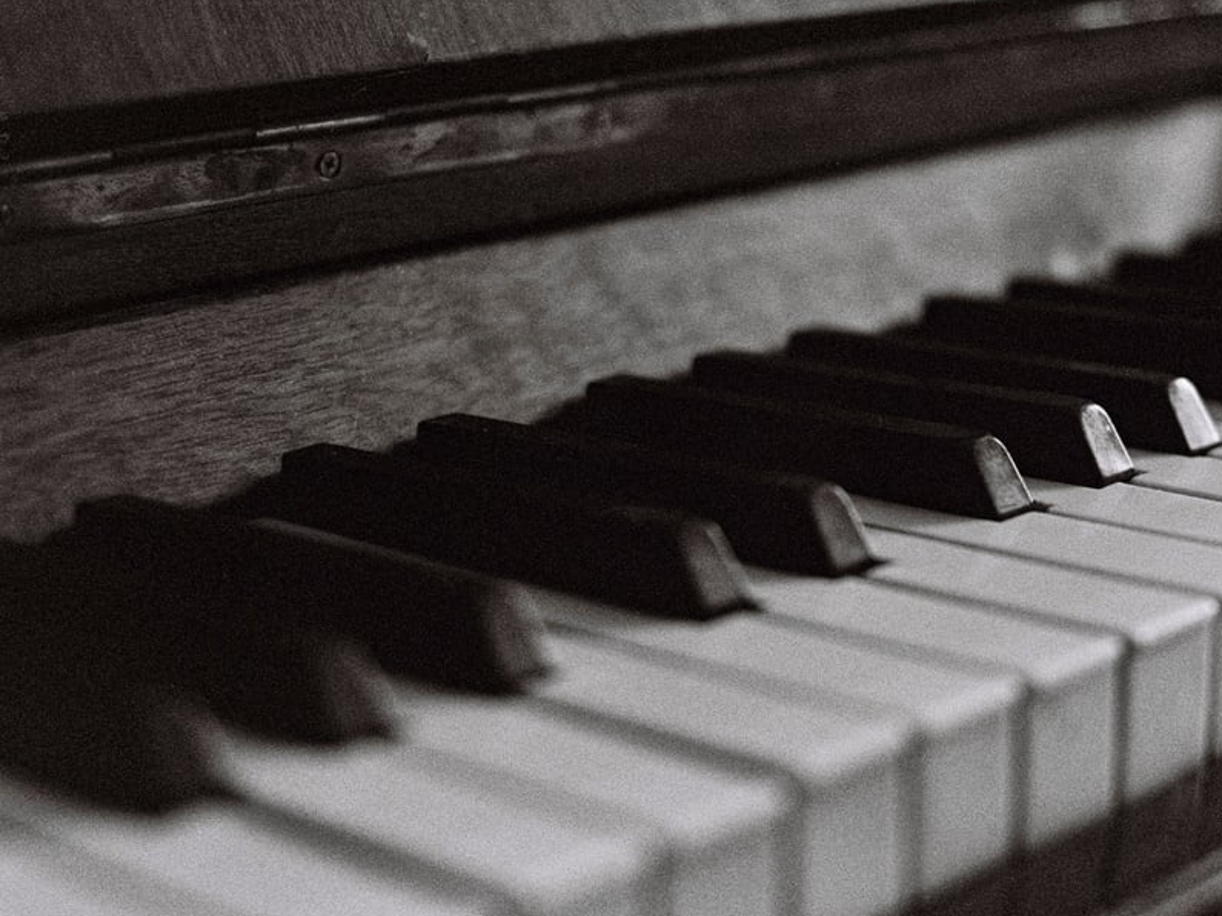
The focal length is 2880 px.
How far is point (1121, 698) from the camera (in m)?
0.380
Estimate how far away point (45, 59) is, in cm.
39.8
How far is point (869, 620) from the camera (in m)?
0.385
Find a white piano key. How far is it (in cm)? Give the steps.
Pixel: (872, 681)
Edges: (544, 590), (1016, 795)
Span in the image = √((1016 − 544)² + (795 − 590)²) = 515 px
Actual span ≈ 6.5 cm
Depth = focal length × actual span ÷ span in the image = 2880 × 6.5 ÷ 515 = 36.3 cm
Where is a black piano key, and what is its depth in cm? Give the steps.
Pixel: (326, 590)
Edges: (76, 517), (538, 650)
Span in the image = √((538 − 76)² + (650 − 517)²) = 481 px
Actual span ≈ 6.2 cm
Depth = focal length × actual span ÷ span in the image = 2880 × 6.2 ÷ 481 = 37.1 cm
